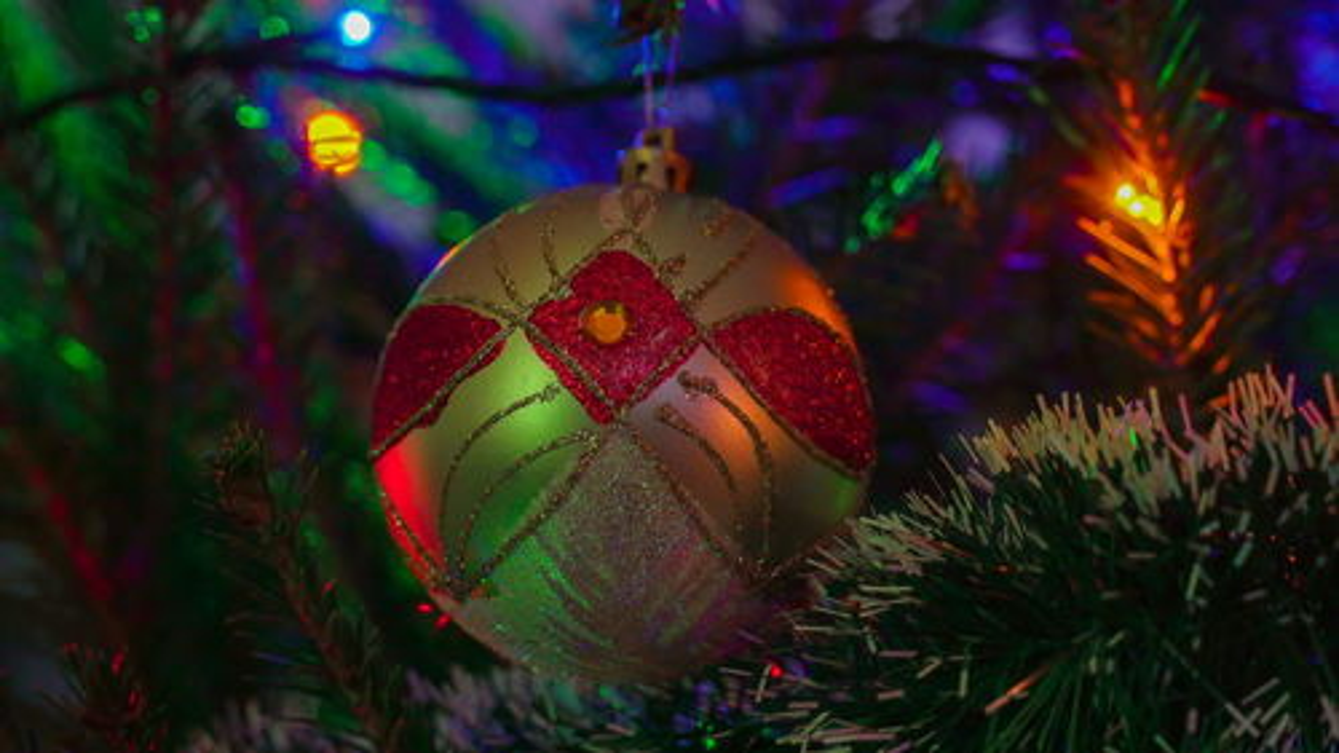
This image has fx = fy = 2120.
Operator: From the viewpoint of this shot, is the christmas tree ornament under 15 centimetres away?
a) Yes
b) No
Robot: b
Operator: What distance separates the hanging string at 652,68 from the camera?
a) 22 centimetres
b) 13 centimetres
c) 39 centimetres
d) 7 centimetres
Robot: c
Operator: From the camera's viewpoint, is the spot at pixel 1099,135 closer in than the pine branch at 311,593?
a) Yes
b) No
Robot: b
Operator: Quick check: how far is the hanging string at 652,68 from the spot at pixel 255,395?
a) 19 centimetres
b) 8 centimetres
c) 12 centimetres
Robot: c
Operator: Give the 3D distance separating the christmas tree ornament at 619,430 and the pine branch at 311,593.
a) 4 centimetres
b) 5 centimetres
Robot: b
Operator: What depth does the camera see the spot at pixel 590,304 at?
a) 33 centimetres
b) 20 centimetres
Robot: a
Operator: How distant is the spot at pixel 590,304 from the spot at pixel 1008,368?
a) 19 centimetres
b) 29 centimetres
c) 45 centimetres
d) 12 centimetres
Robot: a
Operator: Estimate the camera's range to the spot at pixel 255,395.
a) 46 centimetres
b) 25 centimetres
c) 7 centimetres
d) 14 centimetres
Robot: a
